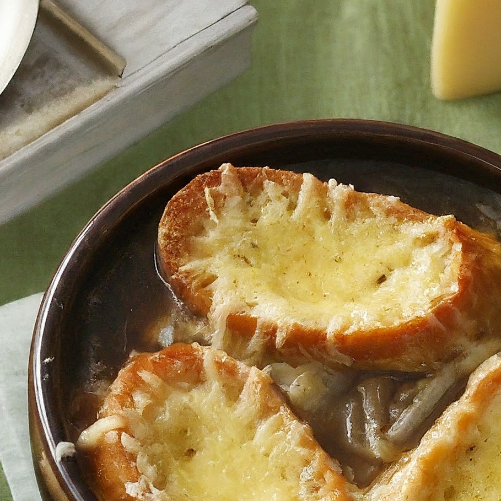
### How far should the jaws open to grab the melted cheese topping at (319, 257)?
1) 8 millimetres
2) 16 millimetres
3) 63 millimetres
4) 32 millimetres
4

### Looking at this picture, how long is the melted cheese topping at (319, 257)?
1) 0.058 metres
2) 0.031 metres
1

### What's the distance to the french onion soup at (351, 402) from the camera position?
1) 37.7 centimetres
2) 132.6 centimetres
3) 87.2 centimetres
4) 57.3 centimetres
1

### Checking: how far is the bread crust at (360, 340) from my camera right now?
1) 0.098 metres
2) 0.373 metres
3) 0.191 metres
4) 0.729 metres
2

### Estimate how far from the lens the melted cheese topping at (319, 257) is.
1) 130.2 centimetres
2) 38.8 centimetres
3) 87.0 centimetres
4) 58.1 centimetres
2

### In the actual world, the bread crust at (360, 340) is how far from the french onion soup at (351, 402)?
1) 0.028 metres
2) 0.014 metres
2

